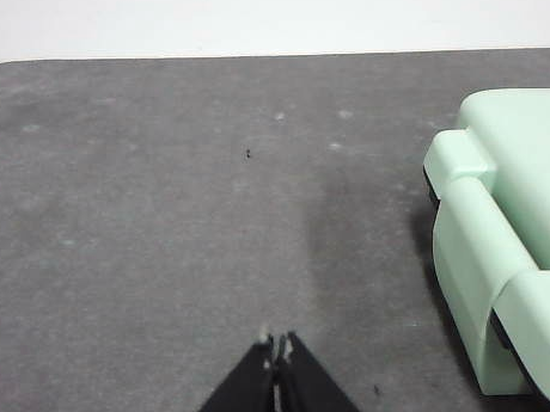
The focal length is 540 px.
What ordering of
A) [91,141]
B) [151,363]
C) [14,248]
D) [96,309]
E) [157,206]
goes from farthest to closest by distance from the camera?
[91,141] > [157,206] > [14,248] > [96,309] > [151,363]

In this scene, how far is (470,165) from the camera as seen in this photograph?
27.3 cm

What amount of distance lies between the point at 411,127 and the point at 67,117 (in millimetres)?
331

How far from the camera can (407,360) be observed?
0.874ft

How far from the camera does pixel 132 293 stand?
314 mm

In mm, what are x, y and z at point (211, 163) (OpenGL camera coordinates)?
(-53, 36, -449)

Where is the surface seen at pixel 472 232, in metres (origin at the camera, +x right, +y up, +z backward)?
(0.088, -0.012, -0.240)

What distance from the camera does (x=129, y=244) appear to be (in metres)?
0.354

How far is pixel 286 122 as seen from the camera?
0.515m

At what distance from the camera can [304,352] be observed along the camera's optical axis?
0.105 m

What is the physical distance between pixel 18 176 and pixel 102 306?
0.187 m

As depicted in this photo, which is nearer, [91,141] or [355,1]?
[91,141]

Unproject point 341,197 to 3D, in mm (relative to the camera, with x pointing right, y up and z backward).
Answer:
(49, 6, -398)

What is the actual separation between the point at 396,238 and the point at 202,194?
0.480 feet

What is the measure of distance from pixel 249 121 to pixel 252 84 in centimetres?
10.5

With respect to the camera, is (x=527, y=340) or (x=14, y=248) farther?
(x=14, y=248)

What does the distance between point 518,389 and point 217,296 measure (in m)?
0.160

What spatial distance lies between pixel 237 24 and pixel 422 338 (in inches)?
19.93

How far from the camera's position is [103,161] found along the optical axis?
1.495 feet

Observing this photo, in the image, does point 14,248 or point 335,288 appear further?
point 14,248

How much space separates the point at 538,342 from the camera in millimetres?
181

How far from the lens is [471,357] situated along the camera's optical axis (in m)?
0.248

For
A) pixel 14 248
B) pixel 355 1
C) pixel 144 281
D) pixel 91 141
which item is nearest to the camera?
pixel 144 281
